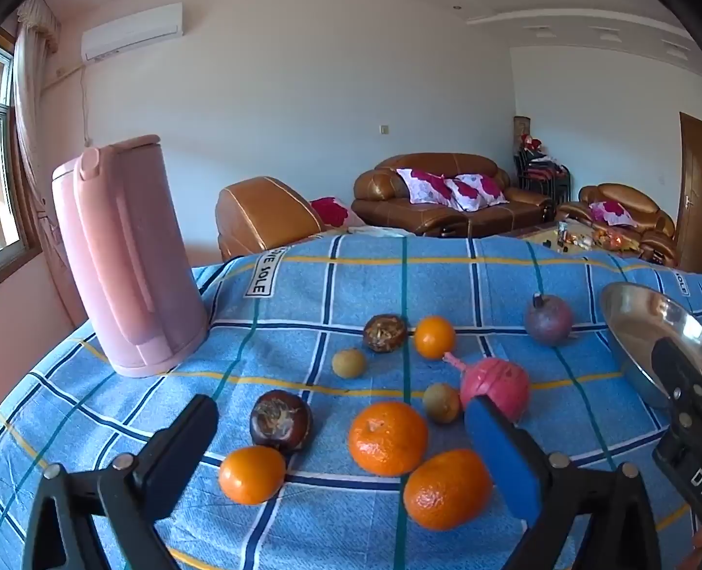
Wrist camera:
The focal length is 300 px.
What's the range from the camera to pixel (412, 371)? Give it in m.
Approximately 0.24 m

Which is further into the scene, pixel (237, 464) or pixel (290, 88)?
Pixel (290, 88)

How far is pixel (430, 203) away from pixel (286, 102)? Give it in m.
Approximately 1.41 m

Report the point-to-point distance between pixel (237, 464) and pixel (532, 206). Give it in m.
Approximately 3.40 m

Report the depth value at pixel (543, 162). Give it in m.
Approximately 2.99 m

Can you tell how much farther the camera is from pixel (532, 206) than from pixel (286, 102)? Give it in m.
Approximately 0.64 m

